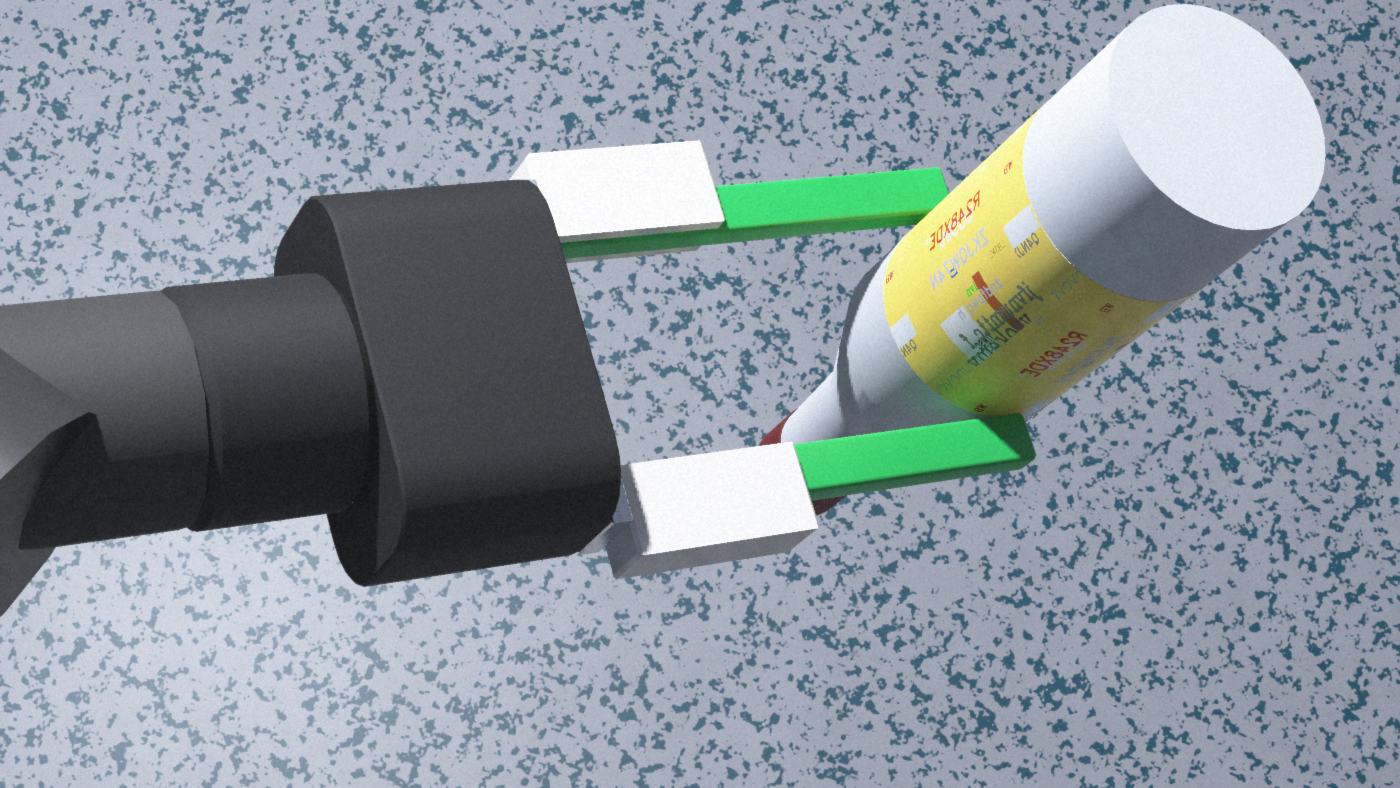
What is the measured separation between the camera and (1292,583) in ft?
6.835

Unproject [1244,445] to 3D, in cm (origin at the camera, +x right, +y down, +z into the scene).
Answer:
(41.9, 4.0, 211.2)

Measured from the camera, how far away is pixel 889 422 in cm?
74.8

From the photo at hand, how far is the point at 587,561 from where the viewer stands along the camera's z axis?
2.040 metres

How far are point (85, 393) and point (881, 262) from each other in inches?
9.33

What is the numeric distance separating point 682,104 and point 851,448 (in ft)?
4.825

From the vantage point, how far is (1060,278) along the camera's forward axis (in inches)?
26.34

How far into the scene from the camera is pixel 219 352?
0.615 m

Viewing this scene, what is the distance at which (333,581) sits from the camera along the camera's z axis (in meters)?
2.019

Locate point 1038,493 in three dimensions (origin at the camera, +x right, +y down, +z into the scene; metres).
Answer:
(0.257, 0.076, 2.086)

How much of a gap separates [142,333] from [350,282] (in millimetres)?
52

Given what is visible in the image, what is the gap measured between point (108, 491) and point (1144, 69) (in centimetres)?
25.7

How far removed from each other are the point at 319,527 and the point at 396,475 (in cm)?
142.2

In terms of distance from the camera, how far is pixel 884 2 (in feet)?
7.196

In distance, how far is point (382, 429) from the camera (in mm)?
631

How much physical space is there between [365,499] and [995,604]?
1450mm

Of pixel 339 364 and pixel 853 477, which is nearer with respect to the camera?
pixel 339 364

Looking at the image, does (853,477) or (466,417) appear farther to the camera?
(853,477)

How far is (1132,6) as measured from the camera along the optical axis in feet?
7.256

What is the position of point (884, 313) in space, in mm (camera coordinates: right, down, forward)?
(49, -21, 730)
